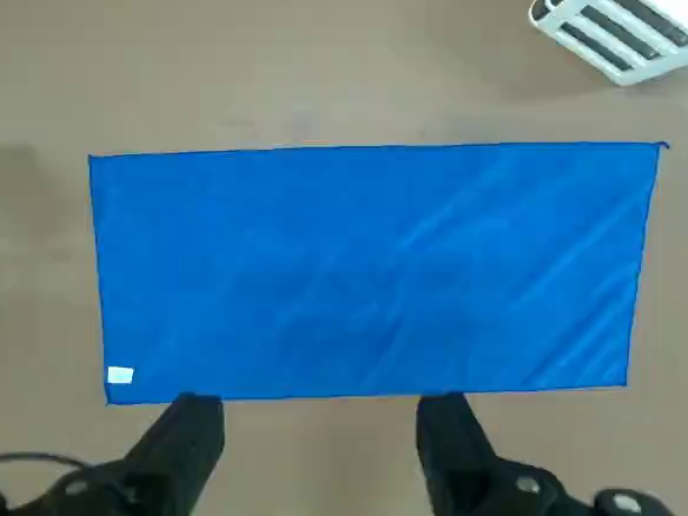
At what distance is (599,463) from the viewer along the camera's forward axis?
66.1cm

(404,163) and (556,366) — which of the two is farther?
(556,366)

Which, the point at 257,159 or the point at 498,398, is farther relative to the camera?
the point at 498,398

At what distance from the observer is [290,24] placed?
567 millimetres

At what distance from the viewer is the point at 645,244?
0.61m

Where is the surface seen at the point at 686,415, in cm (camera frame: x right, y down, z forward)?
(49.8, 22.9, 64.8)

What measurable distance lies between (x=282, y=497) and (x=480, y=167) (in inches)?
21.67

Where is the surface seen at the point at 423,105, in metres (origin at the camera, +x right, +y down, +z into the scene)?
(0.102, -0.196, 0.582)

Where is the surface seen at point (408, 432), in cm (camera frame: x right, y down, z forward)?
(9.3, 25.3, 65.4)

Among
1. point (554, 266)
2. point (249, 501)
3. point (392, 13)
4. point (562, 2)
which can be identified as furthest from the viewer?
point (249, 501)

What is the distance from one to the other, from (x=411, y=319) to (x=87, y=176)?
47.1cm

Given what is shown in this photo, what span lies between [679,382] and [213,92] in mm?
758

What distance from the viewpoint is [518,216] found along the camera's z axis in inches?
23.67

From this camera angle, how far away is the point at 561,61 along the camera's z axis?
1.877 ft

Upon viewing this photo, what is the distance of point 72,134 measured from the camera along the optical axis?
59.1 centimetres

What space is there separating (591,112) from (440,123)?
7.82 inches

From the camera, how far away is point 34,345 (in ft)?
2.09

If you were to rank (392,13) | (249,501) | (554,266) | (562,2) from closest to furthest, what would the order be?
(562,2), (392,13), (554,266), (249,501)

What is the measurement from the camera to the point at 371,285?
61.8cm

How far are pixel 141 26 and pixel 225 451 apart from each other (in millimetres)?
583

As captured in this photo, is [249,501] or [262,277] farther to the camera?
[249,501]

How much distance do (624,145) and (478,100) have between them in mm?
202

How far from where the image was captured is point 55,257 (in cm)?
61.7
